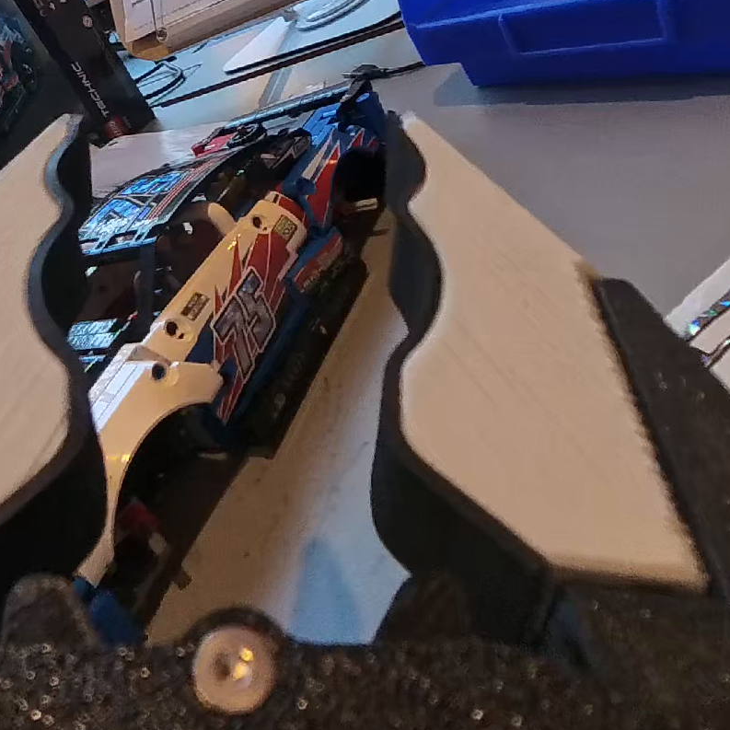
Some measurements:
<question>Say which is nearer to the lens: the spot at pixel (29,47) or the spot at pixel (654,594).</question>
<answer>the spot at pixel (654,594)</answer>
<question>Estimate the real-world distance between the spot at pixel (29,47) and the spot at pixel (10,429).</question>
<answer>66.2 cm</answer>
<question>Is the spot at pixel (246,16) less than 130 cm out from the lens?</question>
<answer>yes</answer>
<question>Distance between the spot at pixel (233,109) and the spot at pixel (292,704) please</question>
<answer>60.4 cm</answer>
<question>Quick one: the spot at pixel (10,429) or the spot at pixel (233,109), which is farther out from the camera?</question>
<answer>the spot at pixel (233,109)</answer>
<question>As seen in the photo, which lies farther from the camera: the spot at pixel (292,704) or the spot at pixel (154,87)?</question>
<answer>the spot at pixel (154,87)</answer>
